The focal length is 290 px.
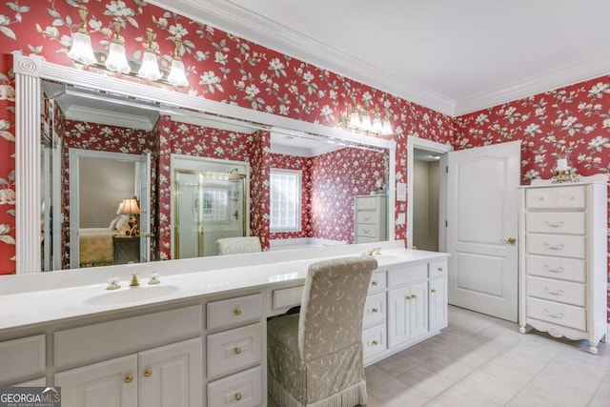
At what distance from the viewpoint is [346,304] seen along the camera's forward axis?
5.33ft

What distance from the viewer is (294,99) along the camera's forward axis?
2393mm

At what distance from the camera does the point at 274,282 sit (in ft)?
5.33

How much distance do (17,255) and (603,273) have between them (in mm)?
4305

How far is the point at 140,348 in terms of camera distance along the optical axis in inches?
49.5

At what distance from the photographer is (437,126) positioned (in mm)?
3639

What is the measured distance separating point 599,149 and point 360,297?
2842mm

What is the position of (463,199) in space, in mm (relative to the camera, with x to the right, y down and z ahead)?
(1948, -47, 3502)

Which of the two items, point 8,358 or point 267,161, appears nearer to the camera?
point 8,358

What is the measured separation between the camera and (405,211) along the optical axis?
10.7 feet

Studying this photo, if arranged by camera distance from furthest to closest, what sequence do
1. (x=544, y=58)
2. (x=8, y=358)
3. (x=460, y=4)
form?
(x=544, y=58), (x=460, y=4), (x=8, y=358)

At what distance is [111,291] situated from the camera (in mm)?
1479

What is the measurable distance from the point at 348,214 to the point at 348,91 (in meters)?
1.19

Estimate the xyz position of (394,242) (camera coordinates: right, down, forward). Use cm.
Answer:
(97, 43, 312)

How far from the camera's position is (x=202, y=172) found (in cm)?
197

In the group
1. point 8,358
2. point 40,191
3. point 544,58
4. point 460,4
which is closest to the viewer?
point 8,358

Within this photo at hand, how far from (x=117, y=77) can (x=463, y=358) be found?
125 inches

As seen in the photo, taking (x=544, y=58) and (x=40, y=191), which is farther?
(x=544, y=58)

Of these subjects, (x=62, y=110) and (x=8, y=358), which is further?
(x=62, y=110)

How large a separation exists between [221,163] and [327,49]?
1.34 m

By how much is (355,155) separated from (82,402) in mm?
2557

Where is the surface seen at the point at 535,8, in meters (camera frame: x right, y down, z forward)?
(1.57, -1.33, 1.94)

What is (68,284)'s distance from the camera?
1533mm
